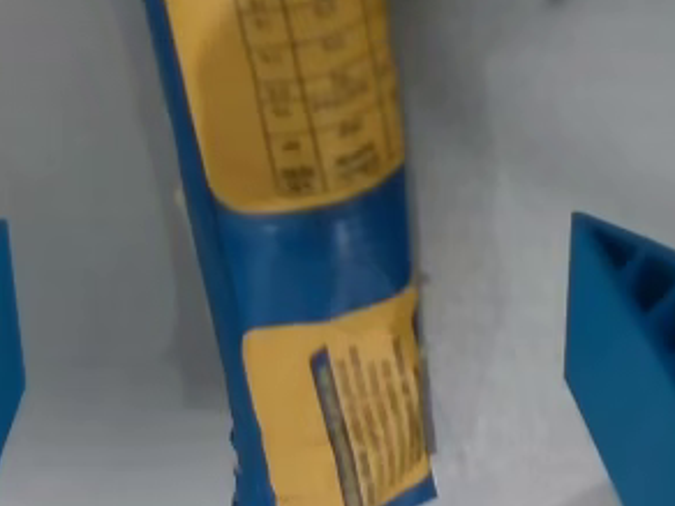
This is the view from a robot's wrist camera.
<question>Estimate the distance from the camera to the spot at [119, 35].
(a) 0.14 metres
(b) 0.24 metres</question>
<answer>(b) 0.24 metres</answer>
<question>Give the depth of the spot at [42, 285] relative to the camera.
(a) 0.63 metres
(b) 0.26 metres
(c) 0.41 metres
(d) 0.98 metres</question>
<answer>(b) 0.26 metres</answer>
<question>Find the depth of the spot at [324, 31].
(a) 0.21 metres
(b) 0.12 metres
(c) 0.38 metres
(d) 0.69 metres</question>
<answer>(a) 0.21 metres</answer>
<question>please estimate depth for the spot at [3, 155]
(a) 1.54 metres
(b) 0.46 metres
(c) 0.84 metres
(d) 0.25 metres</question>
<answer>(d) 0.25 metres</answer>
